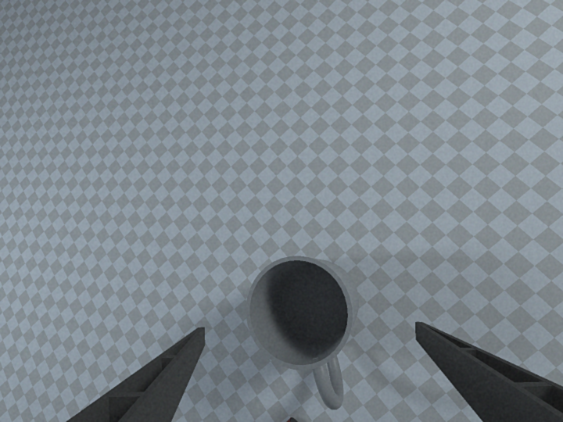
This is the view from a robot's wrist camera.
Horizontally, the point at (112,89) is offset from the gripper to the left.
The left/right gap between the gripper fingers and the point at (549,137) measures 0.213m right.
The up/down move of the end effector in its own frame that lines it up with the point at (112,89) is 0.201m up.
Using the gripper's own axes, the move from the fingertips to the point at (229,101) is 0.070m left, 0.167m up and 0.241m forward.
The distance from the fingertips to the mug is 0.174m.
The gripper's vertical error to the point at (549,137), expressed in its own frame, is 0.106m up.
